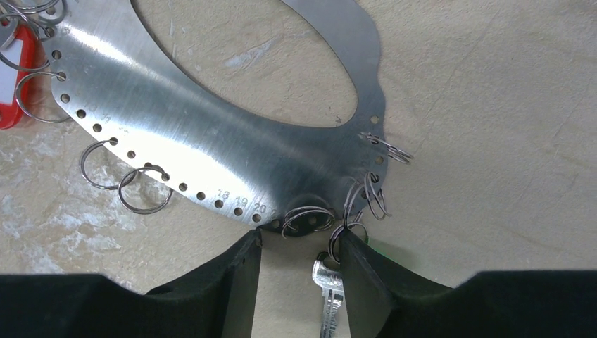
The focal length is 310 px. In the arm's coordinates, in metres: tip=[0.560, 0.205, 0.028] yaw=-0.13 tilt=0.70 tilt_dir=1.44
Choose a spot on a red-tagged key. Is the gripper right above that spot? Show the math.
Red-tagged key: at (19, 52)
Spot straight below the gripper: (300, 225)
Offset right in the image: about -0.126 m
Offset up in the image: about 0.081 m
Image right, in the arm's axes = (cos(yaw), sin(yaw)) = (cos(-0.13), sin(-0.13)) = (0.992, -0.130)
Image up, in the arm's axes = (-sin(yaw), cos(yaw)) = (0.130, 0.992)
Move = offset right * image right + offset up * image up = -0.126 * (0.992, -0.130) + 0.081 * (0.130, 0.992) = (-0.114, 0.097) m
Target = tip + move = (0.560, 0.205) + (-0.114, 0.097) = (0.446, 0.302) m
Distance to move = sqrt((-0.114)^2 + 0.097^2) = 0.150 m
Lined up (within 0.02 m)? 0.150 >= 0.02, so no
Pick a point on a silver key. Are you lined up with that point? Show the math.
Silver key: at (326, 277)
Spot straight below the gripper: (300, 225)
Offset right in the image: about 0.013 m
Offset up in the image: about -0.027 m
Image right, in the arm's axes = (cos(yaw), sin(yaw)) = (cos(-0.13), sin(-0.13)) = (0.992, -0.130)
Image up, in the arm's axes = (-sin(yaw), cos(yaw)) = (0.130, 0.992)
Move = offset right * image right + offset up * image up = 0.013 * (0.992, -0.130) + (-0.027) * (0.130, 0.992) = (0.009, -0.028) m
Target = tip + move = (0.560, 0.205) + (0.009, -0.028) = (0.569, 0.177) m
Distance to move = sqrt(0.009^2 + (-0.028)^2) = 0.029 m
Lined up (within 0.02 m)? 0.029 >= 0.02, so no
